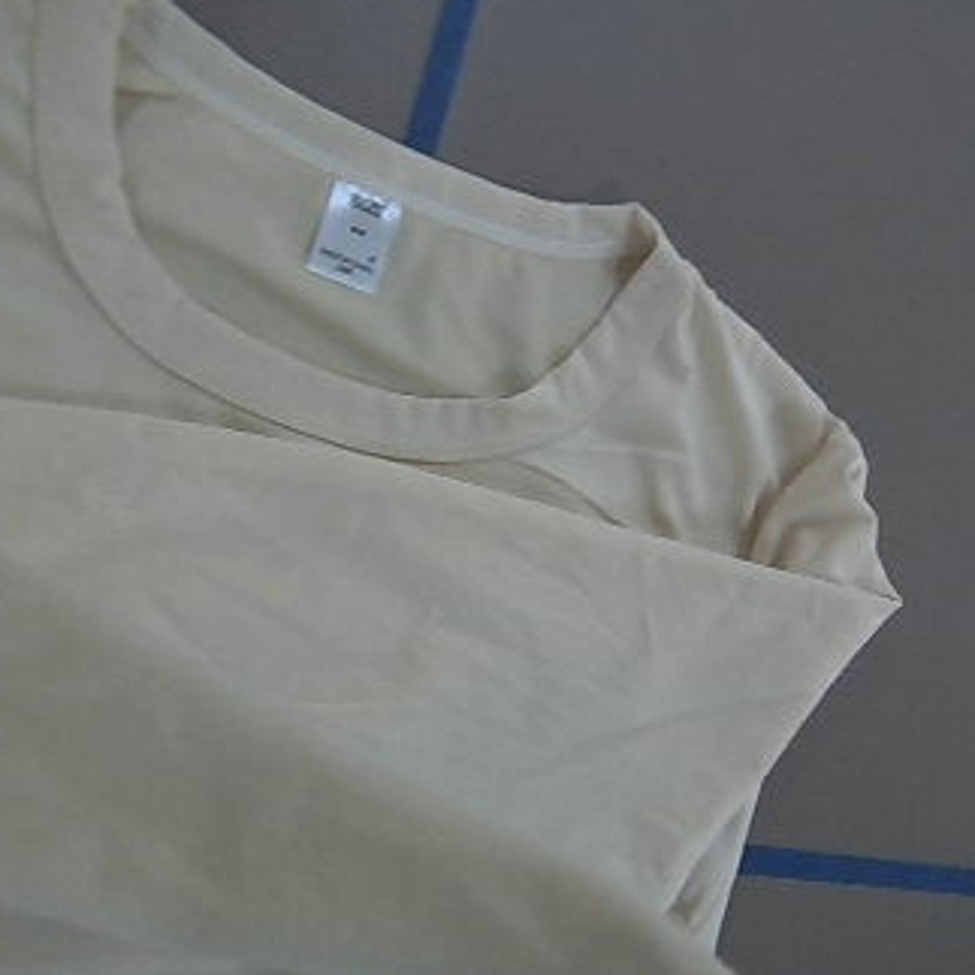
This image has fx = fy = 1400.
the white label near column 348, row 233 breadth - 2.0 cm
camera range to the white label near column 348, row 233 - 37.2 cm
